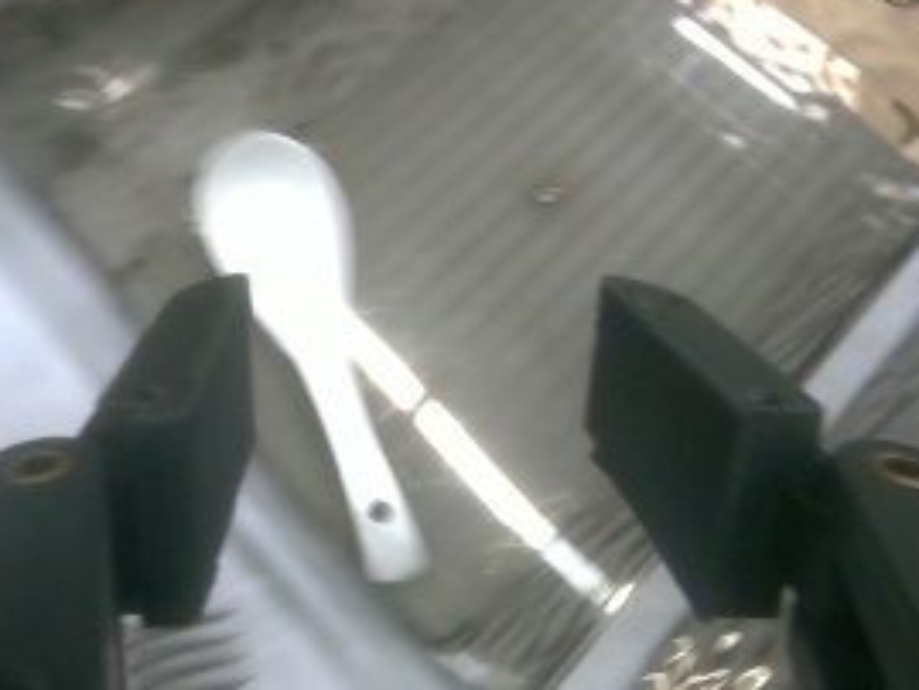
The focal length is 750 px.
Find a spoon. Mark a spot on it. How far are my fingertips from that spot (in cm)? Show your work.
Where the fingertips would meet: at (413, 324), depth ≈ 11.2 cm
Spoon: at (271, 216), depth ≈ 23.0 cm
Forward = object depth - fingertip depth = 23.0 - 11.2 = 11.8 cm
Right of the fingertips ≈ -3.4 cm
Down from the fingertips ≈ -2.6 cm
Total distance = sqrt(forward^2 + right^2 + down^2) = sqrt(11.8^2 + (-3.4)^2 + (-2.6)^2) = 12.6 cm
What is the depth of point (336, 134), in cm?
25.5
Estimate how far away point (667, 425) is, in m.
0.081
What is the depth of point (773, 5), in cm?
27.9
